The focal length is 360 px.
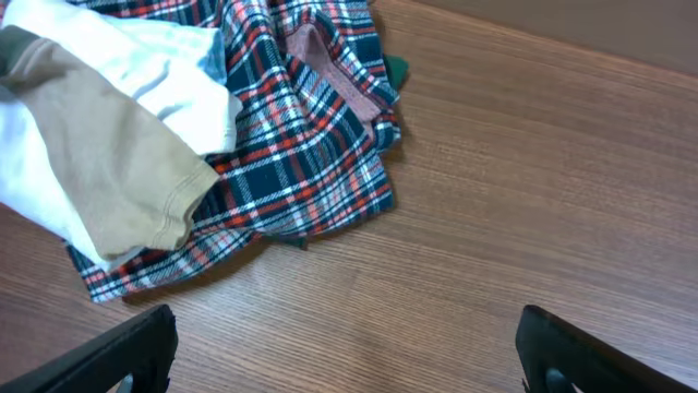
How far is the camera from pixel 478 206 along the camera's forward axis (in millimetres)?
307

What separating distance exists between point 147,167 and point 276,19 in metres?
0.14

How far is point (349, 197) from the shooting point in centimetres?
26.8

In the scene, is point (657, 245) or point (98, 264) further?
point (657, 245)

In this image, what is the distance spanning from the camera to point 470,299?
0.28 metres

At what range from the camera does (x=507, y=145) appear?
12.74 inches

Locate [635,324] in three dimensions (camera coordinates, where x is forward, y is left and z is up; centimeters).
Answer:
(28.1, -22.8, -10.1)

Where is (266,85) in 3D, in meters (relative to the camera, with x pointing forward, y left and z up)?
(0.224, 0.053, 0.071)

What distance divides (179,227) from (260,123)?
8.2 centimetres

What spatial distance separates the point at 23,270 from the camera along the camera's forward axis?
0.934 feet

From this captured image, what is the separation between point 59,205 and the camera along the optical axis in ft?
0.70

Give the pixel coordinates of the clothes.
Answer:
(98,153)

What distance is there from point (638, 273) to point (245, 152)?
328mm

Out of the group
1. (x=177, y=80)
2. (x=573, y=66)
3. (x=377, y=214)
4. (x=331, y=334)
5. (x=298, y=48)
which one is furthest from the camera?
(x=573, y=66)

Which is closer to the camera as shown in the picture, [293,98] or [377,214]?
[293,98]

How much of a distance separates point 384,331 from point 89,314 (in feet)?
0.76

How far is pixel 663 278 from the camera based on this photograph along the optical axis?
0.956 feet

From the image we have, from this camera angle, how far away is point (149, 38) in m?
0.22
